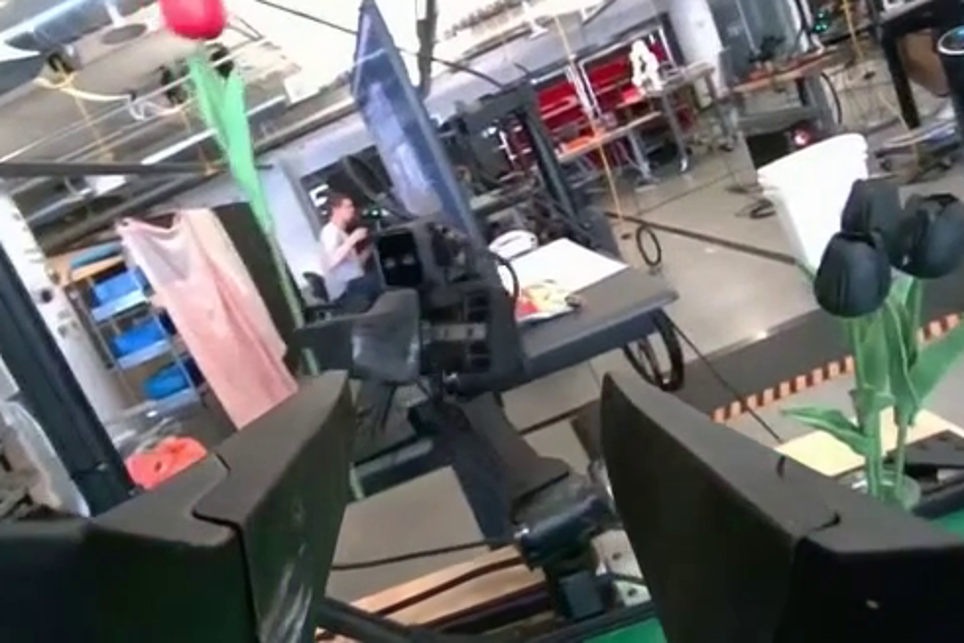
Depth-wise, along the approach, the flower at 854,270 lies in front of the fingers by 0.210 m.
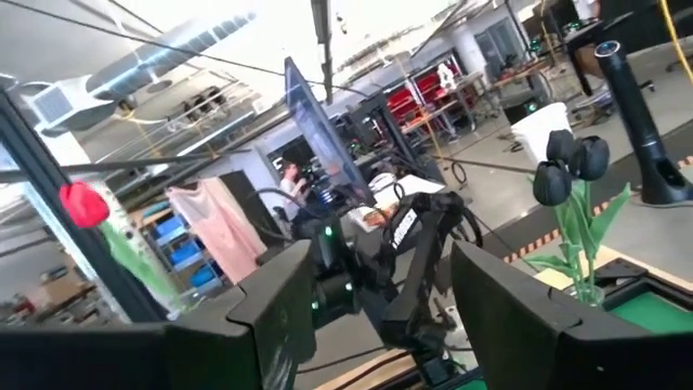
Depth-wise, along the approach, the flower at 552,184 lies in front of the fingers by 0.222 m.
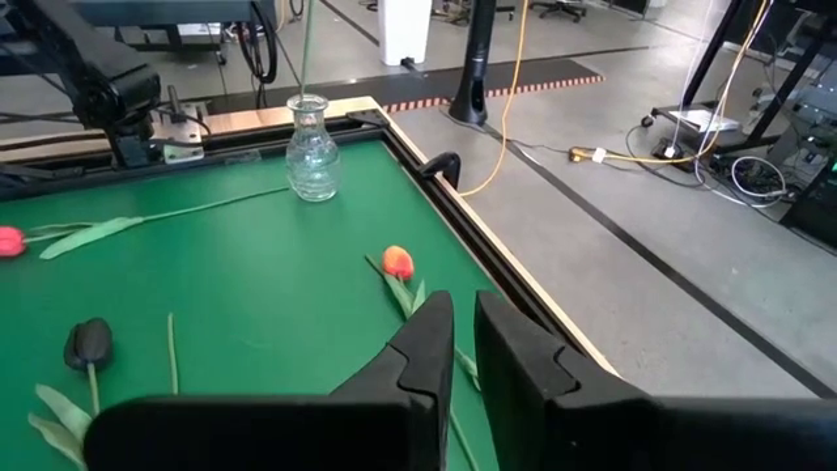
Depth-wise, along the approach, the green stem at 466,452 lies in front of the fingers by 0.168 m.
